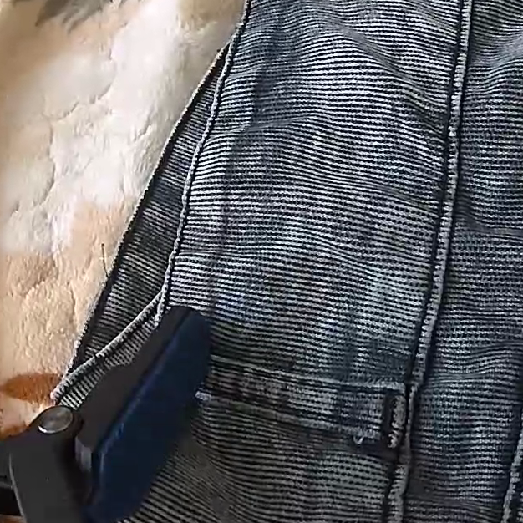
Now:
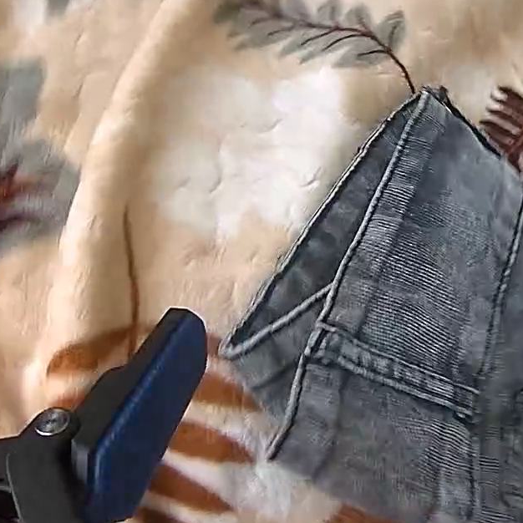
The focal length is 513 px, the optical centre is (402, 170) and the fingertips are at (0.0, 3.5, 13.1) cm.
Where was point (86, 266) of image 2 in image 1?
out of view
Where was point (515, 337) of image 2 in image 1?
[493, 249]
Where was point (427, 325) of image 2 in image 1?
[302, 290]
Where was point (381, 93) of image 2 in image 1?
out of view
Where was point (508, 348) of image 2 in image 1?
[478, 277]
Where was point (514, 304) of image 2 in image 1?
[480, 185]
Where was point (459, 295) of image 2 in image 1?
[353, 215]
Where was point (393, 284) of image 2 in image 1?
[244, 237]
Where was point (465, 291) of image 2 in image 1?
[364, 205]
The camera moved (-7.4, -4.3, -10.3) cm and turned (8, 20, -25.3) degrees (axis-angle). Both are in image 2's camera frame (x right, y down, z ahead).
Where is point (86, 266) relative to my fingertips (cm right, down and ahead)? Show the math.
Match in image 1: out of view, so can't triangulate
Depth by eye ~ 13.7 cm
Right of the camera ~ -9.9 cm
Down from the camera ~ 3.0 cm
Offset = (right, down, depth) - fingertips = (-9.9, 3.0, 13.7) - (0.0, 3.5, 13.1) = (-9.9, -0.5, 0.6) cm
Would closing now pinch that exact spot? no
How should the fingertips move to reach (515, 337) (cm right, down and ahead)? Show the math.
Match in image 1: (493, 249)
Lens distortion: large, but it mostly cancels out here
Corrected for the turn = (493, 249) rotated by (-8, -20, 25.3) degrees = (256, 317)
Parallax in x = 256 - 515 = -259 px
Pixels from centre = 256 - 402 = -146 px
Depth = (focal length * move right - pixels from centre * move ahead) / parallax = (513 * (-7.4) - (-146) * (-10.3)) / (-259) = (-3796.2 - 1503.8) / (-259) = -5300 / (-259) = 20.5 cm
Right of the camera ~ 4.8 cm
Down from the camera ~ 7.1 cm
Offset = (right, down, depth) - fingertips = (4.8, 7.1, 20.5) - (0.0, 3.5, 13.1) = (4.8, 3.6, 7.4) cm
Would closing now pinch that exact spot? no
